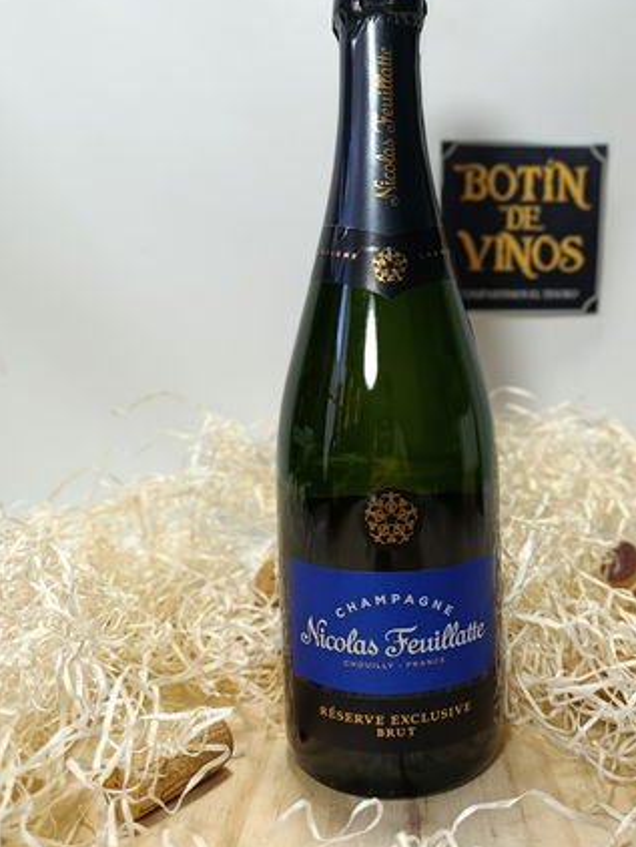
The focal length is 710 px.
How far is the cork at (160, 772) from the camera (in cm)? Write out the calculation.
Endpoints: (108, 797), (233, 735)
Real span ≈ 5.0 cm
Apparent span = √((233 - 108)² + (797 - 735)²) = 140 px
Distance = focal length × real span / apparent span = 710 × 5.0 / 140 = 25.4 cm
